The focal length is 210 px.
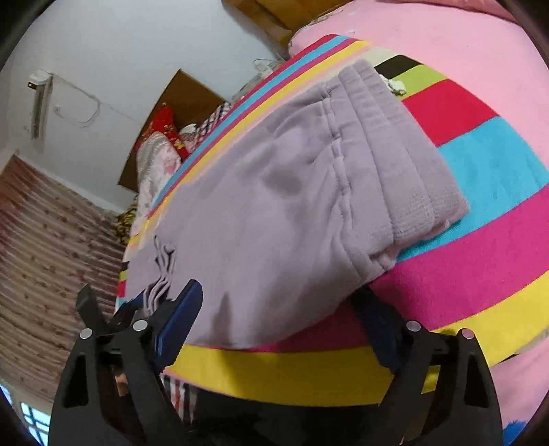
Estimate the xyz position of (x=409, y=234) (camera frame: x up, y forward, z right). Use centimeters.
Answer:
(-0.3, 8.0, 5.9)

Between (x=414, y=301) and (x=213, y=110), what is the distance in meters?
1.700

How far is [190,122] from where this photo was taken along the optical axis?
1452 millimetres

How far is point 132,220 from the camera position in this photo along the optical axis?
1869 millimetres

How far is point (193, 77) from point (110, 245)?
1.954m

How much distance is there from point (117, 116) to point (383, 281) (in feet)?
6.879

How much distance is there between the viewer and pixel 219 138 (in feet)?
1.371

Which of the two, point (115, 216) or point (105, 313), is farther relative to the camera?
point (115, 216)

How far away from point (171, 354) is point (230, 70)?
161.3 centimetres

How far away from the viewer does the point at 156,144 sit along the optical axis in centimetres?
120.5

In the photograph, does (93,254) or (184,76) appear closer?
(184,76)

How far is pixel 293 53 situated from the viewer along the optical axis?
2.482 ft

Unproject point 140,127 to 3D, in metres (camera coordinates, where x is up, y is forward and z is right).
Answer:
(0.876, 1.422, -1.174)

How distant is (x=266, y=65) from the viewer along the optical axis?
1027 millimetres

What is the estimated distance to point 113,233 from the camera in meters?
1.974

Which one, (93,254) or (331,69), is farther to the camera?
(93,254)

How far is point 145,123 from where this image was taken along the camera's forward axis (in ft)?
4.549

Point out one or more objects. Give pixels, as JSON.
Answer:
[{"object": "lilac sweatpants", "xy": [275, 206]}]
